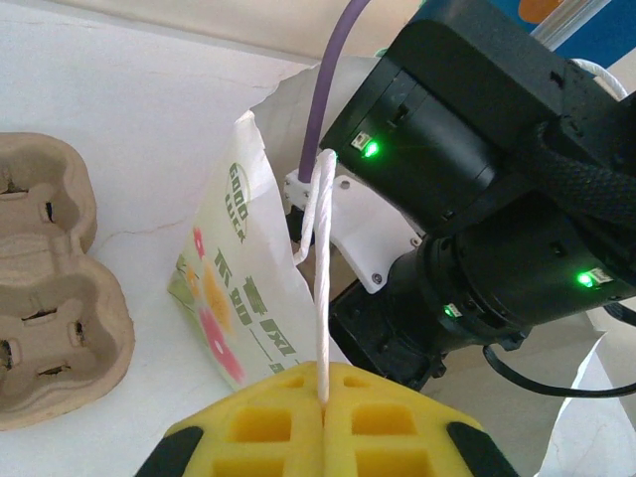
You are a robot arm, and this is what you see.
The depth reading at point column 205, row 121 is nineteen inches.
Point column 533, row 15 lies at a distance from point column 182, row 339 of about thirty-one inches.
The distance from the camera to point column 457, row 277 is seven inches.
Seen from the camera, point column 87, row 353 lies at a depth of twelve inches.
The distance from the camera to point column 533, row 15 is twenty-eight inches.
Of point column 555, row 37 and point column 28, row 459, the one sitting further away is point column 555, row 37.
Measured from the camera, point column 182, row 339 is fourteen inches away.
